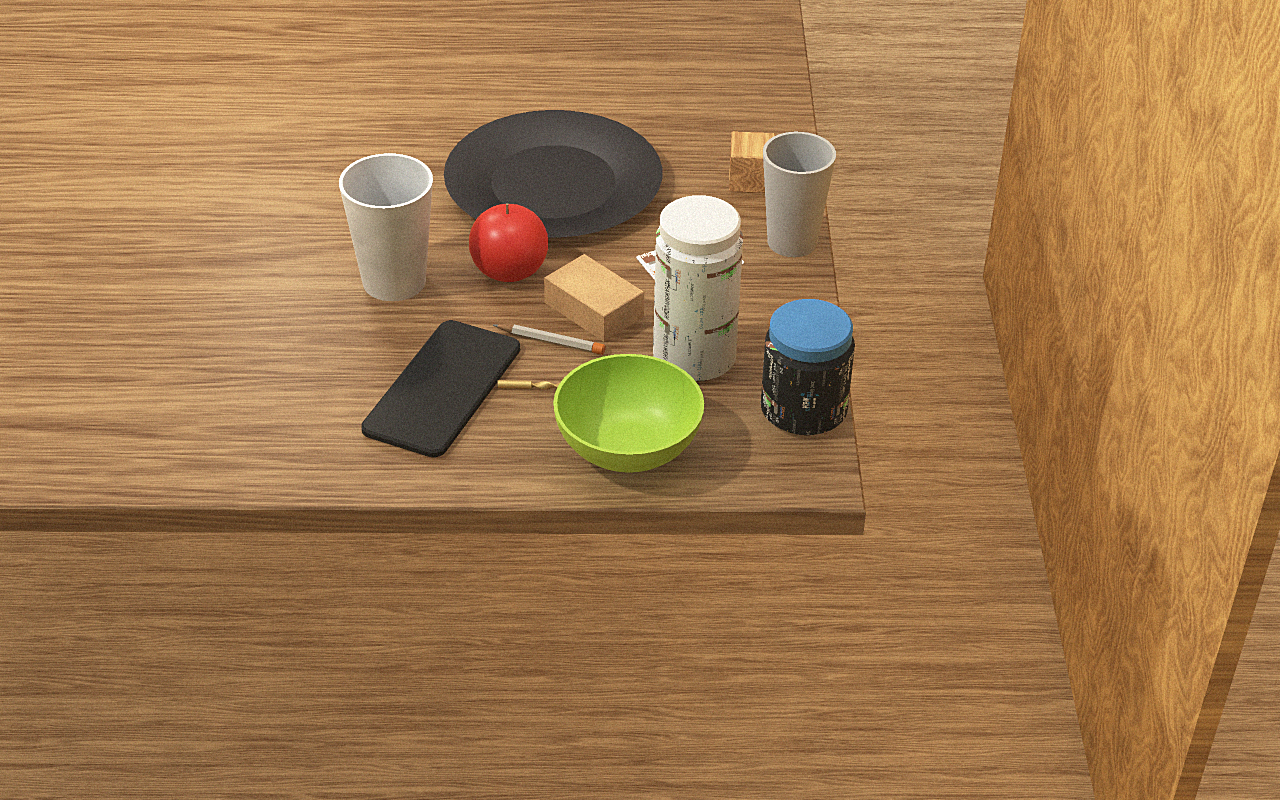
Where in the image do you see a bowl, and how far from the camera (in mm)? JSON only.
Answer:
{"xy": [628, 411], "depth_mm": 1732}

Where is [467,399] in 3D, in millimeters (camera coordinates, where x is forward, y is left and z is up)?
(1738, 146, 0)

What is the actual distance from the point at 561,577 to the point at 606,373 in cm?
74.2

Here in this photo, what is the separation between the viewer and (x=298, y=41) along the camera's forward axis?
85.39 inches

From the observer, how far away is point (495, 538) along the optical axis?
247.6 centimetres

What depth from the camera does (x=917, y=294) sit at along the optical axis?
283.8 centimetres

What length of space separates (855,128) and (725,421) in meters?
1.492

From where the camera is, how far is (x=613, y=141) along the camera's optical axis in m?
2.020

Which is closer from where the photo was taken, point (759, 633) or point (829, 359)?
point (829, 359)

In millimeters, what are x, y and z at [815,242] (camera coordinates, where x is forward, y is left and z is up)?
(1905, -163, 146)

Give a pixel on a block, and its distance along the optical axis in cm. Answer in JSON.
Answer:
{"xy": [747, 161], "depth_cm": 195.4}

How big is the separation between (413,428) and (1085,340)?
872 millimetres

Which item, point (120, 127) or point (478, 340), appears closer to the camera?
point (478, 340)

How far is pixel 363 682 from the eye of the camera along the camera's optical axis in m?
2.305

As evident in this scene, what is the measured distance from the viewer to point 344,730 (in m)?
2.254

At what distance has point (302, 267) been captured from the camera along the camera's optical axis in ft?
6.175

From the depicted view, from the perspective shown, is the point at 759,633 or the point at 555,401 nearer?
the point at 555,401

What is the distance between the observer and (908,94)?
3.211 metres

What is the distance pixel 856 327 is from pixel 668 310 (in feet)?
3.586
